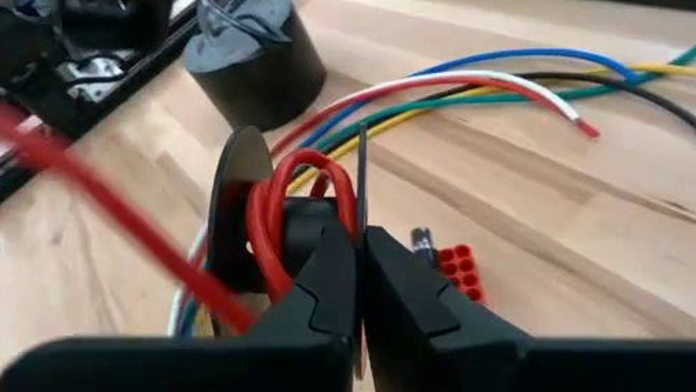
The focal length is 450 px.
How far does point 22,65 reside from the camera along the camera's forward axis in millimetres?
446

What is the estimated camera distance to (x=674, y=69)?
26.2cm

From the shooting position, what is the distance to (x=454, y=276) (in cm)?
22.8

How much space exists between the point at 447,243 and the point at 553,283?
0.06 m

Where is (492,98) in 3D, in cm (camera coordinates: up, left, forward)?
(6.5, -9.6, 30.2)

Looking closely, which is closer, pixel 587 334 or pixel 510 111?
pixel 587 334

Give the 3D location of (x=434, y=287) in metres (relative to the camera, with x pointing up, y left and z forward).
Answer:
(-0.015, -0.014, 0.076)

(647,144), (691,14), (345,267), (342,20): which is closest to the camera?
(345,267)

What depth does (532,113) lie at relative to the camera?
0.948 ft

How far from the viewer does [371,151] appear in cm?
32.4

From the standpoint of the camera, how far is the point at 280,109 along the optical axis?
36.7 centimetres

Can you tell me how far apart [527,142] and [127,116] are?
441 millimetres

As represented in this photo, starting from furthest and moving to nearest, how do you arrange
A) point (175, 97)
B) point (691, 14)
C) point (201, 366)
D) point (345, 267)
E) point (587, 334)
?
1. point (175, 97)
2. point (691, 14)
3. point (587, 334)
4. point (345, 267)
5. point (201, 366)

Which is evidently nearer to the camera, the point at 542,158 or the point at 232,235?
the point at 232,235

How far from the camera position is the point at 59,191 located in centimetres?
46.3

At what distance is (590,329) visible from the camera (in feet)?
0.68

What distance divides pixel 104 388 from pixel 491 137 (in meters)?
0.28

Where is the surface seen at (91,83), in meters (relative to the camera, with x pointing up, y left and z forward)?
(0.141, 0.323, 0.531)

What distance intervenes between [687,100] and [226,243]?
265 millimetres

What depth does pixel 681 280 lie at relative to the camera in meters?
0.20

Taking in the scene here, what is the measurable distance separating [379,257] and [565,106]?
22.4 cm

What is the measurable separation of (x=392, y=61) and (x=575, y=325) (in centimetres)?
24.9
